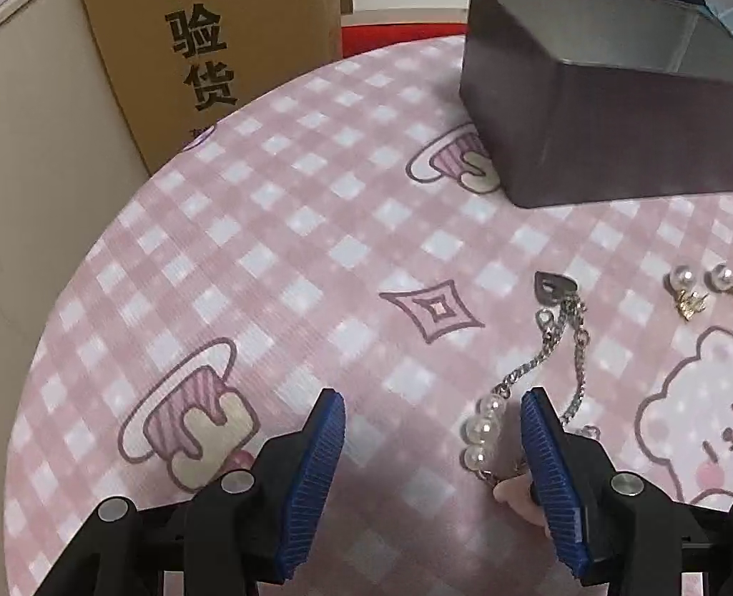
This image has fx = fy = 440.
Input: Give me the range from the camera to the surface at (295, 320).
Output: Maybe 149 millimetres.
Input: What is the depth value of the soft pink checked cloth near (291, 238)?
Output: 168 millimetres from the camera.
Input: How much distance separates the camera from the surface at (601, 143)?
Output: About 140 millimetres from the camera.
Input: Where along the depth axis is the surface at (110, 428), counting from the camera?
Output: Depth: 132 millimetres.
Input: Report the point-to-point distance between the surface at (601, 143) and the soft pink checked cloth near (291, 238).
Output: About 123 millimetres, straight-line.
